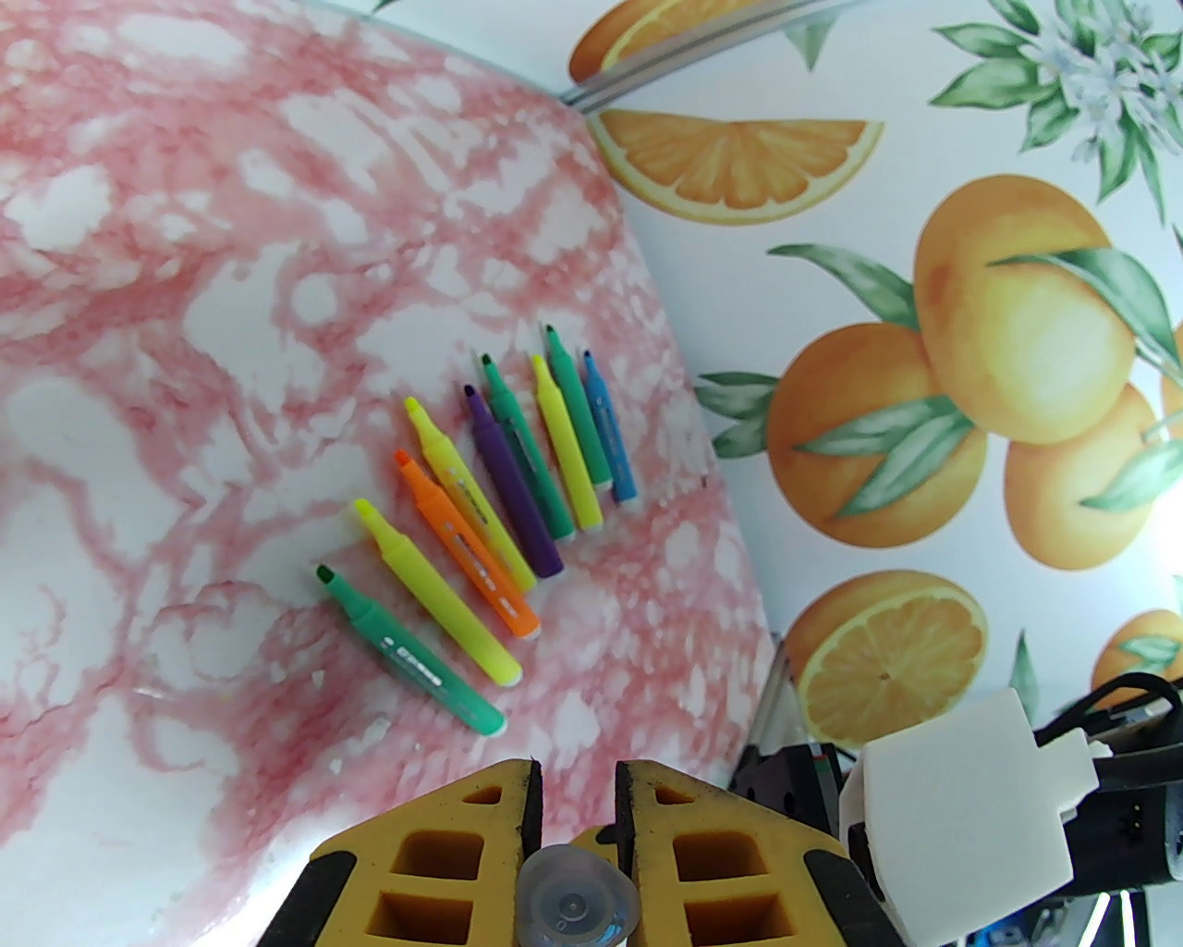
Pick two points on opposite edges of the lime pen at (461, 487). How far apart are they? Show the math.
True size ≈ 11.8 cm
Edges: (406, 399), (527, 591)
Apparent size = √((527 − 406)² + (591 − 399)²) = 227 px
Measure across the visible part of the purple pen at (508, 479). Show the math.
True size ≈ 11.7 cm
Edges: (467, 385), (551, 575)
Apparent size = √((551 − 467)² + (575 − 385)²) = 208 px
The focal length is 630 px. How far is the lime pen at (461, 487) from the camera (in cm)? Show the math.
Depth = focal length × true size ÷ apparent size = 630 × 11.8 ÷ 227 = 32.7 cm
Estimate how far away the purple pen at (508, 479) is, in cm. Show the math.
Depth = focal length × true size ÷ apparent size = 630 × 11.7 ÷ 208 = 35.4 cm
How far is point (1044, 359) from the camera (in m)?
0.535
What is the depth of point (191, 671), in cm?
17.7
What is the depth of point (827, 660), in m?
0.756
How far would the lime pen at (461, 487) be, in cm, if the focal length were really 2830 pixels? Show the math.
Depth = focal length × true size ÷ apparent size = 2830 × 11.8 ÷ 227 = 147.1 cm
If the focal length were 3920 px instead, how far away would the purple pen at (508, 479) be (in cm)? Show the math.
Depth = focal length × true size ÷ apparent size = 3920 × 11.7 ÷ 208 = 220.5 cm
